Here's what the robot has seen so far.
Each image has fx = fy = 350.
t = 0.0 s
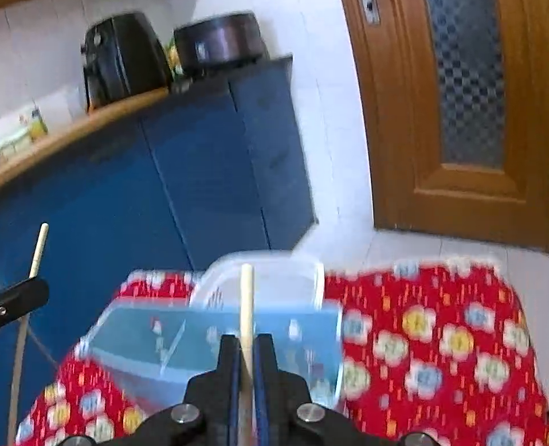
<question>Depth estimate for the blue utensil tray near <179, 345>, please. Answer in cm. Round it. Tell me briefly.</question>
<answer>Roughly 29 cm from the viewpoint.</answer>
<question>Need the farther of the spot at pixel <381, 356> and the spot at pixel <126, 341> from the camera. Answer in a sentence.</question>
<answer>The spot at pixel <381, 356> is more distant.</answer>
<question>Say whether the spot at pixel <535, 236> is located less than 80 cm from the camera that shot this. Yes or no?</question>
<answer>no</answer>
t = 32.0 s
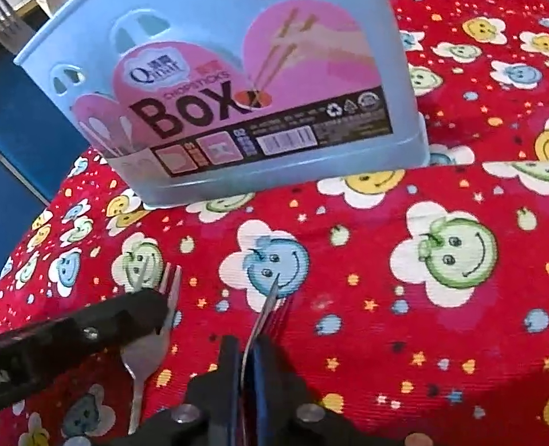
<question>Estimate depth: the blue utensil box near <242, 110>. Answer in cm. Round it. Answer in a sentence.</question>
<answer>The camera is 15 cm from the blue utensil box near <242, 110>.</answer>
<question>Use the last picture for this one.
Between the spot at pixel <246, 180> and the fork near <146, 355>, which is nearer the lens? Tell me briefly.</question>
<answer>Should be the fork near <146, 355>.</answer>
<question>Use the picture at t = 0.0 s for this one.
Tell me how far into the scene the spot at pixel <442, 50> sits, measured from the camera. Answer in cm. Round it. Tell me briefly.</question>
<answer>Estimated at 103 cm.</answer>
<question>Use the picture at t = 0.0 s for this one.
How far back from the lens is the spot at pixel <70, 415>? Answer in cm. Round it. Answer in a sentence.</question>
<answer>It's 32 cm away.</answer>
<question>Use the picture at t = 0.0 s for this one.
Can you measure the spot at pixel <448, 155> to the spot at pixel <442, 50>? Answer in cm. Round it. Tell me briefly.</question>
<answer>40 cm or so.</answer>
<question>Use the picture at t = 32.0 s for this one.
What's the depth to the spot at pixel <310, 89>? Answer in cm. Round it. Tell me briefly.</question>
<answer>14 cm, roughly.</answer>
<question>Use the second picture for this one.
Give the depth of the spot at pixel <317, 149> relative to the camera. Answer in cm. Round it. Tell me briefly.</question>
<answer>About 16 cm.</answer>
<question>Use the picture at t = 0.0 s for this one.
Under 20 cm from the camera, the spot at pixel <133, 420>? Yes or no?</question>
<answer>no</answer>
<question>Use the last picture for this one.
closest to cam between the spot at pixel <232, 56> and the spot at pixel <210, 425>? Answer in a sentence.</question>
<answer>The spot at pixel <210, 425> is closest.</answer>
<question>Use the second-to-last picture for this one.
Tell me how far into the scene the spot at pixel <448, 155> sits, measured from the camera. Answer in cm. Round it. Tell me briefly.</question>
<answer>Around 122 cm.</answer>
